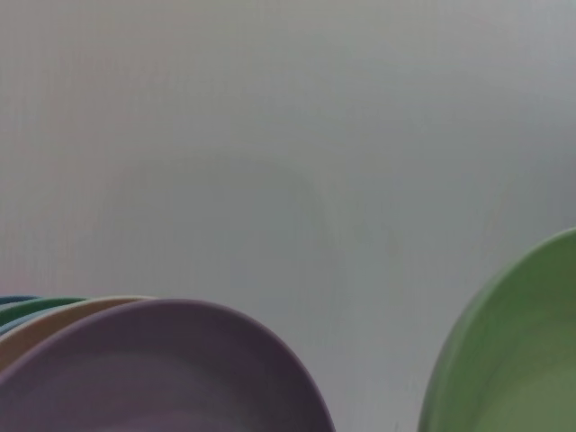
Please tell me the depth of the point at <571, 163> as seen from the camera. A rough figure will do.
0.66 meters
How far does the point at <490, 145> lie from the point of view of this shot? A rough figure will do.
0.61 meters
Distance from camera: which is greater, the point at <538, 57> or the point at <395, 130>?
the point at <538, 57>
